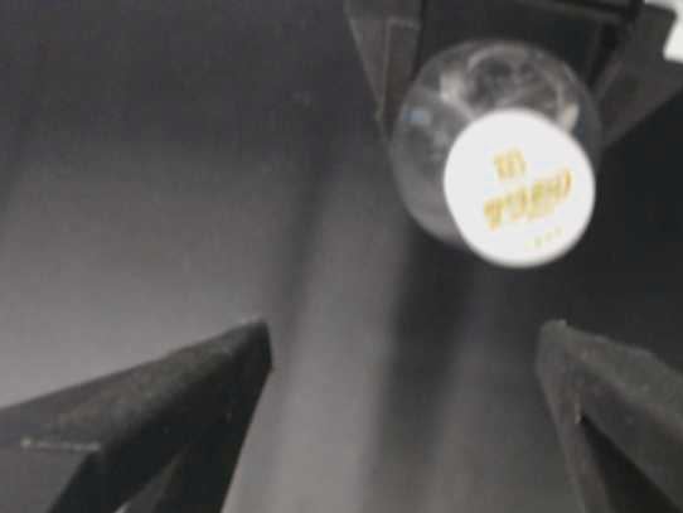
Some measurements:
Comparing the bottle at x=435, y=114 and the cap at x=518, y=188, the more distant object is the bottle.
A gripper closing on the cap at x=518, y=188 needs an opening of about 3cm.
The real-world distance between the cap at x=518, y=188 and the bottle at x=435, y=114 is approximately 7cm.
